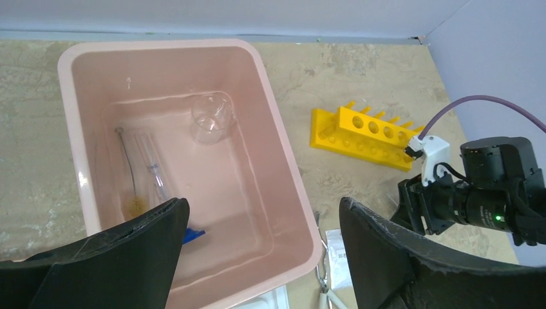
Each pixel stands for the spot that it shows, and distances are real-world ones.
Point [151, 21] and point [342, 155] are 16.0 in apart.
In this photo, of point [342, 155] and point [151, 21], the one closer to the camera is point [151, 21].
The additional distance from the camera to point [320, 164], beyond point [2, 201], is 7.1 in.
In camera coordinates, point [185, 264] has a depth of 14.7 in.
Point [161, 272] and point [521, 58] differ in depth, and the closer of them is point [161, 272].
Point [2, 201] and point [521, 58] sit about 36.6 in from each other.
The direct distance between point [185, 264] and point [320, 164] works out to 11.0 in.
